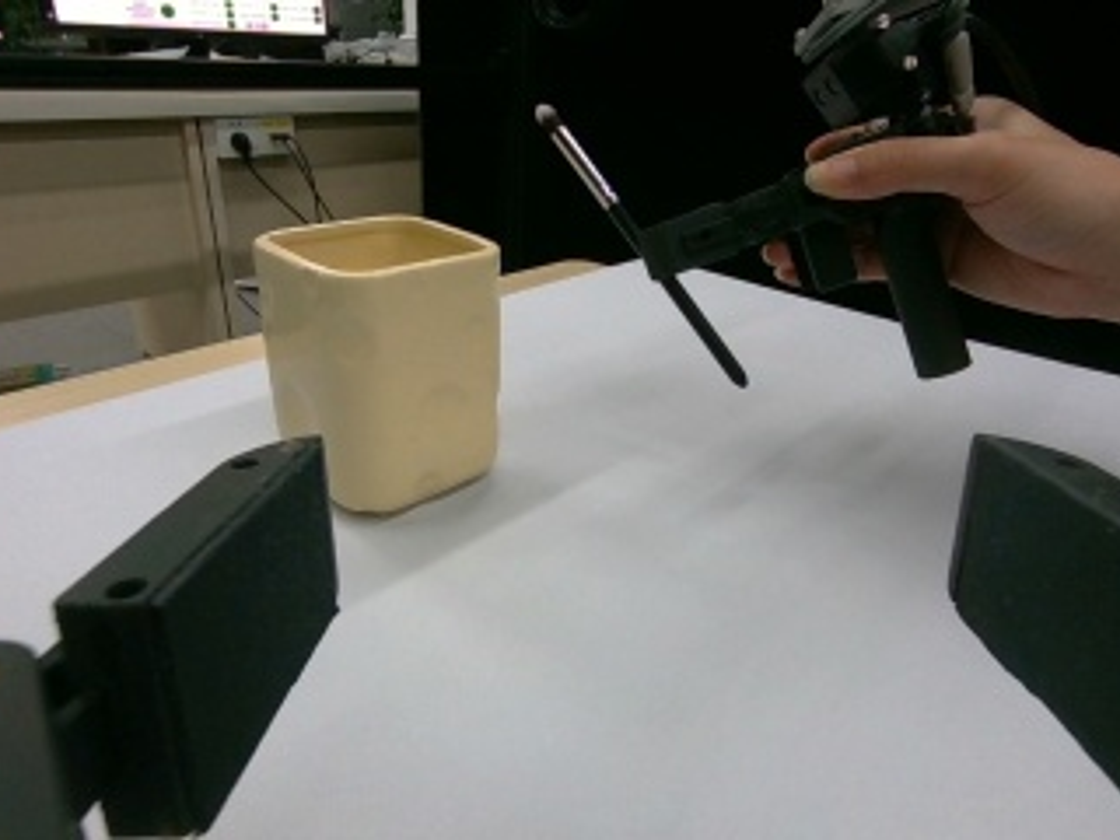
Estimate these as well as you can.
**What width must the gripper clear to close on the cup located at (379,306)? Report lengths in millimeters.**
About 96 millimeters across.

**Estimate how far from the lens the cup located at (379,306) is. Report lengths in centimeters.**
It's about 28.2 centimeters away.

